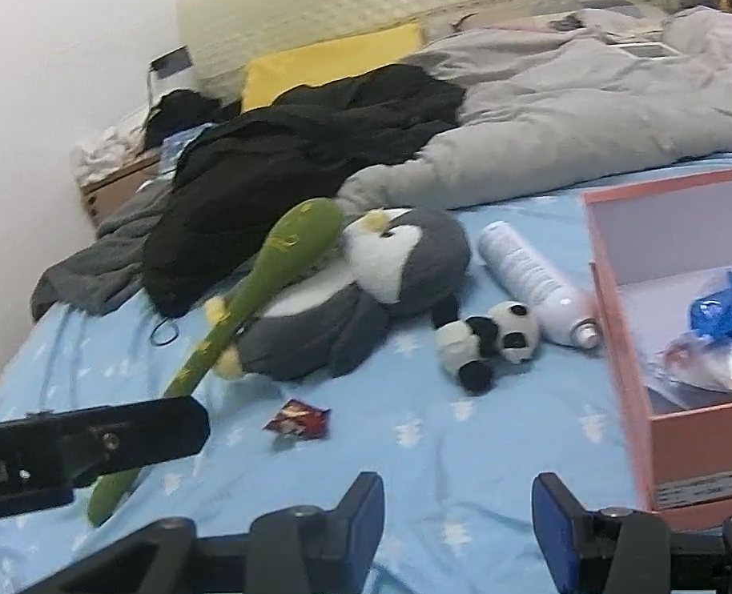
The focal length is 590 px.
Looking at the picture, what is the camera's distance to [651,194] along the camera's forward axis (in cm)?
55.5

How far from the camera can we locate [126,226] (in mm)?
1268

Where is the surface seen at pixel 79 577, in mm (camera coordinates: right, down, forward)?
(-42, 38, 70)

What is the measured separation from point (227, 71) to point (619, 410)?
6.635ft

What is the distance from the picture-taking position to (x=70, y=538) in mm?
556

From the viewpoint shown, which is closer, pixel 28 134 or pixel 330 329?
pixel 330 329

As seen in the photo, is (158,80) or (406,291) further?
(158,80)

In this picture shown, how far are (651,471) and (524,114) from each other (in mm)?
682

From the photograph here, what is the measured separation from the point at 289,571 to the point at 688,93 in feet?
3.509

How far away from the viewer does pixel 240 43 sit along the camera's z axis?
2.034 metres

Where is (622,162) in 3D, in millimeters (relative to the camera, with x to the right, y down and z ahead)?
(366, -202, 792)

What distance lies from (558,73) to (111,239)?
1005 mm

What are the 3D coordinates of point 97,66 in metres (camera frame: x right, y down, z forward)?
(-1.048, -0.881, 1.986)

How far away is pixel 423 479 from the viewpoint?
1.576 feet

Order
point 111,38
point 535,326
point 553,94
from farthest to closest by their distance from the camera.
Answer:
point 111,38 > point 553,94 > point 535,326

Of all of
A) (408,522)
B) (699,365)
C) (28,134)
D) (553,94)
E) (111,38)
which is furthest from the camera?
(111,38)

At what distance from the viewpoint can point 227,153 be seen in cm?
91.7

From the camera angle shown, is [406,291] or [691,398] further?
[406,291]

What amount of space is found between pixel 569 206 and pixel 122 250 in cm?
88.1

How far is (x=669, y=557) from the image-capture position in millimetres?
70

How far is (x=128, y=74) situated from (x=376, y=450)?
2.109m

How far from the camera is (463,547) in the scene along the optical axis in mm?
407

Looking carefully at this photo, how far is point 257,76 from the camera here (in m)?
1.964
